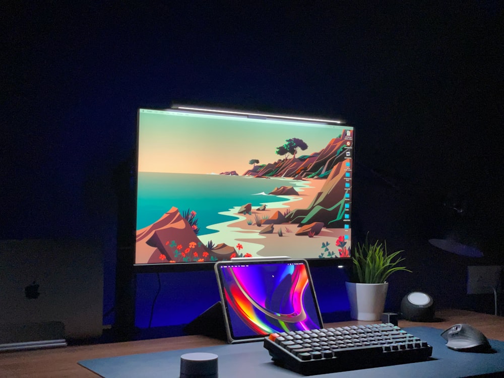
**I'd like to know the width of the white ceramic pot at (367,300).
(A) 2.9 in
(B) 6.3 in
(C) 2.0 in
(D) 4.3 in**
D

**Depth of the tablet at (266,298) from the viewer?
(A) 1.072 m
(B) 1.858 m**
B

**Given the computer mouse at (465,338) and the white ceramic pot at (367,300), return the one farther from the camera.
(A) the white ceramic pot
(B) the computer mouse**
A

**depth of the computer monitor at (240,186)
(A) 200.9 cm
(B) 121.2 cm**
A

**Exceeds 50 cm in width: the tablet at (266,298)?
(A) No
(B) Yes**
A

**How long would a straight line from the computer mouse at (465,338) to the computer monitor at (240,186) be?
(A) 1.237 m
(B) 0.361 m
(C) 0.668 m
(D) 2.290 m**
C

